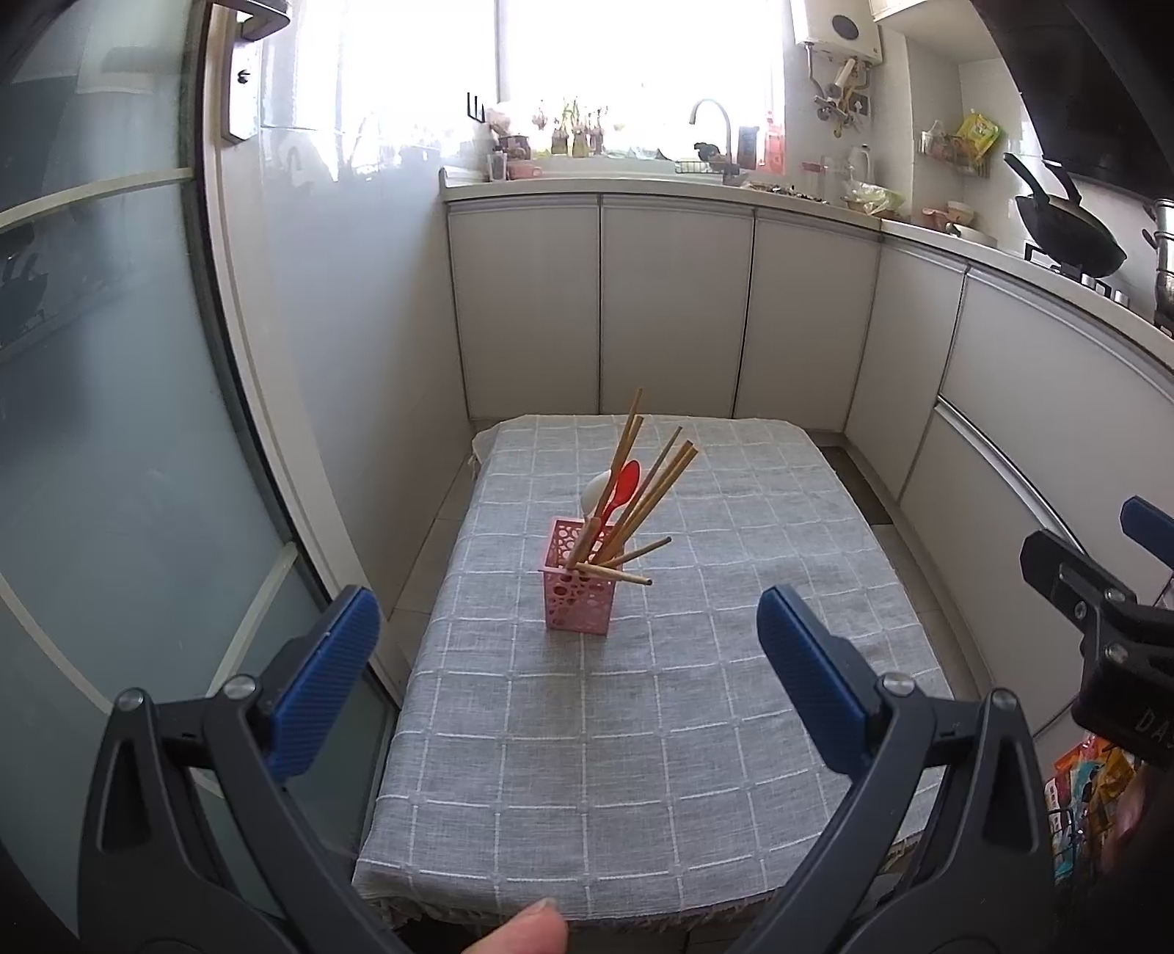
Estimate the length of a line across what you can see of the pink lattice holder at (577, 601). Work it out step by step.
Physical size ≈ 6.3 cm
Opposite edges: (542, 572), (612, 580)
Size in pixels = sqrt((612 - 542)^2 + (580 - 572)^2) = 70 px
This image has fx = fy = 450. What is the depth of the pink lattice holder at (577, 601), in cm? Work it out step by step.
Distance from the camera = focal length * physical size / size in pixels = 450 * 6.3 / 70 = 40.5 cm
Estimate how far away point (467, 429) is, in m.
1.291
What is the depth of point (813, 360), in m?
1.102
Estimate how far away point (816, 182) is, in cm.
118.2
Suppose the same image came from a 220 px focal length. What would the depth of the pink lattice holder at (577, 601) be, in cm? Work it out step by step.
Distance from the camera = focal length * physical size / size in pixels = 220 * 6.3 / 70 = 19.8 cm
